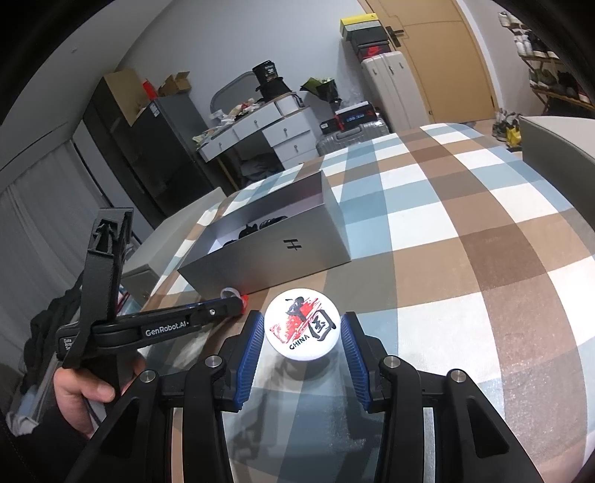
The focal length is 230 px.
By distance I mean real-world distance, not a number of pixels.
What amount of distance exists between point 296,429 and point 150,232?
3.211 meters

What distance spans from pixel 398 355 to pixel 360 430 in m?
0.052

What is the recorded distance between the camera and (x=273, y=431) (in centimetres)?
11.9

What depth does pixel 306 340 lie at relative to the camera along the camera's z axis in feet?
0.376

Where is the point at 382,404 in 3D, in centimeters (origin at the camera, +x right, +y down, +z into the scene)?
(2.6, 4.9, 6.3)

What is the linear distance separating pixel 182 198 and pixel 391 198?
2.310 meters

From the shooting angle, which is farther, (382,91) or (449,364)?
(382,91)

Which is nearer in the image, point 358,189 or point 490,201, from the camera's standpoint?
point 490,201

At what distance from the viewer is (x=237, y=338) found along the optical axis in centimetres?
9.4

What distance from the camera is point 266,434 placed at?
0.118 metres

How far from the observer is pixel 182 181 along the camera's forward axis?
1.905 metres

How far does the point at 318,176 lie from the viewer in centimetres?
25.2

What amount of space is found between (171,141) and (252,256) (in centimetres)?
206.9

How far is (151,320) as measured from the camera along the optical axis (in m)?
0.121

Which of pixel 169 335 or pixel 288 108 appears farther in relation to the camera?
pixel 288 108

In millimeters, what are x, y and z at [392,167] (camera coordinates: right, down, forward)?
(141, -145, 326)

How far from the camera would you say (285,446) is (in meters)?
0.107
